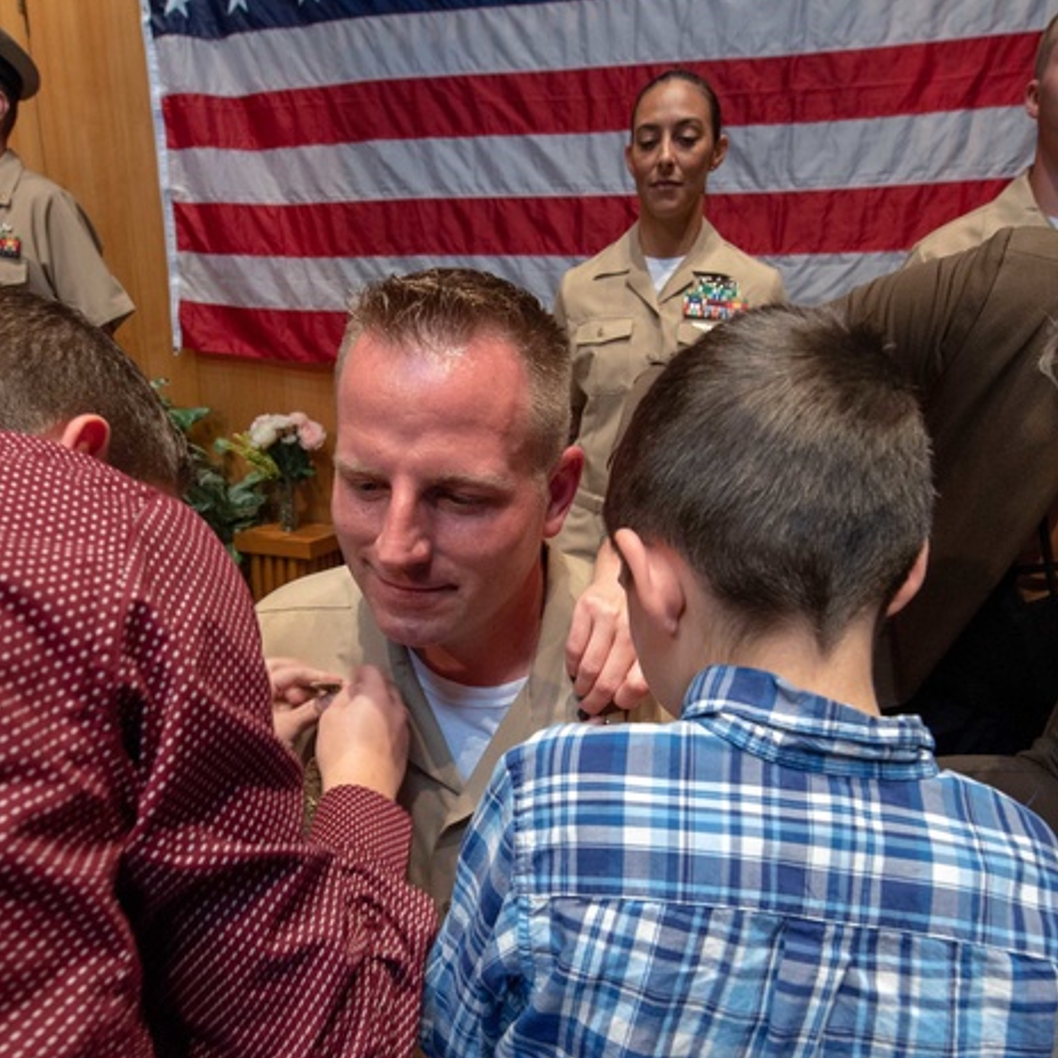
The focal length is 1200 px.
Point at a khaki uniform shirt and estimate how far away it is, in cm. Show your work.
Location: (429, 762)
Endpoints: (302, 580), (498, 762)
Size in the image = √((498 - 302)² + (762 - 580)²) = 267 px
Actual size ≈ 27.5 cm
Depth = focal length × actual size / size in the image = 1200 × 27.5 / 267 = 123.6 cm
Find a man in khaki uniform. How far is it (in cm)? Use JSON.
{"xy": [466, 707], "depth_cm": 123.7}
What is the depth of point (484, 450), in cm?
106.2
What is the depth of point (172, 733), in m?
0.680
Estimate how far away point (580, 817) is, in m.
0.771
